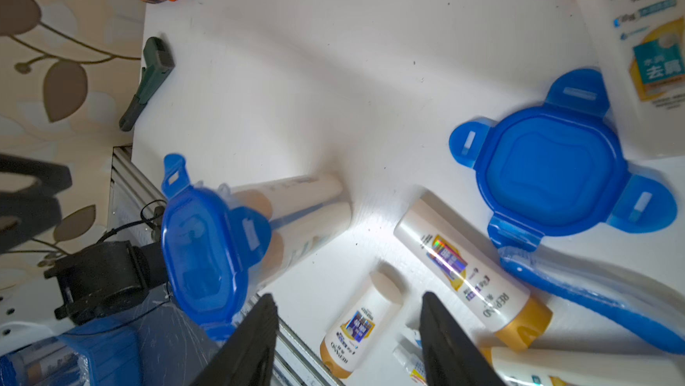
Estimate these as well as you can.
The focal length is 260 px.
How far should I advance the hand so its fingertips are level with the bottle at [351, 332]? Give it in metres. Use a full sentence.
The gripper's remaining advance to be level with the bottle at [351, 332] is 0.096 metres.

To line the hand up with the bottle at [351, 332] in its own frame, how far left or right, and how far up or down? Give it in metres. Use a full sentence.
The in-plane displacement from the gripper axis to the bottle at [351, 332] amounts to 0.006 metres to the right and 0.167 metres down.

